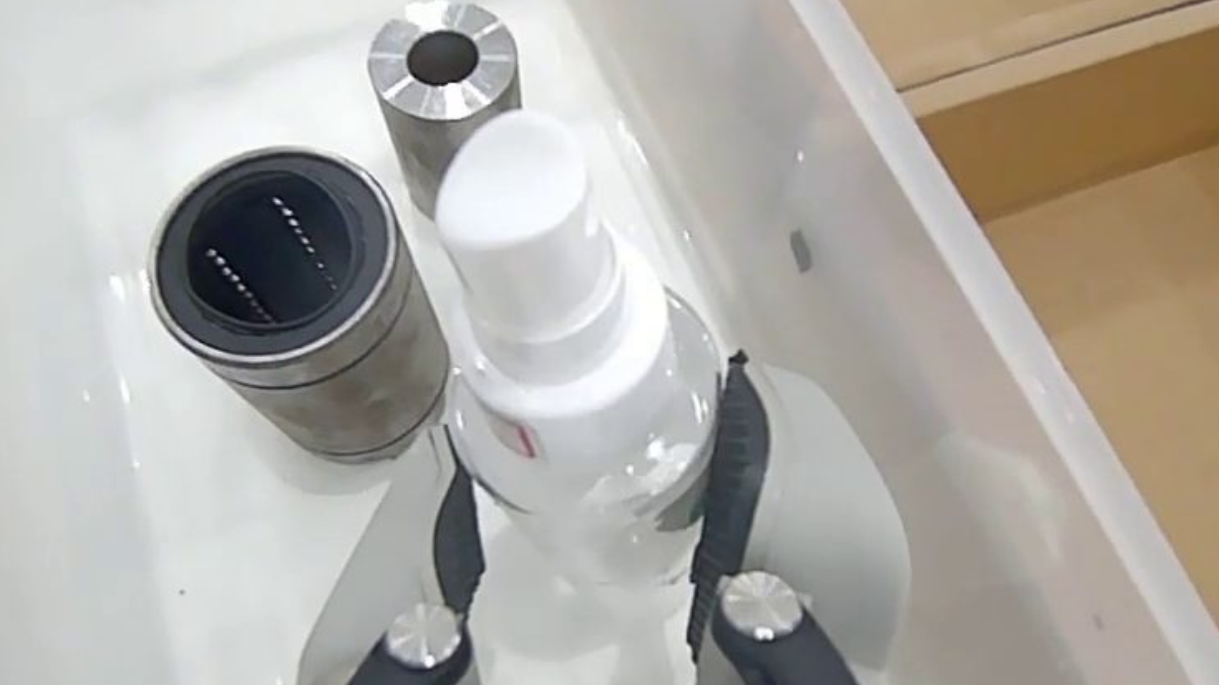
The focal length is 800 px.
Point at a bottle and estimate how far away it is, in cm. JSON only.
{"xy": [524, 234], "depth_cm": 7.7}
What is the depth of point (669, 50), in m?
0.209
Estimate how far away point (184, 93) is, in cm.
25.0
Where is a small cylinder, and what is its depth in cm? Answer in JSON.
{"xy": [443, 63], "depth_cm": 20.0}
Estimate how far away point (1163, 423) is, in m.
0.226
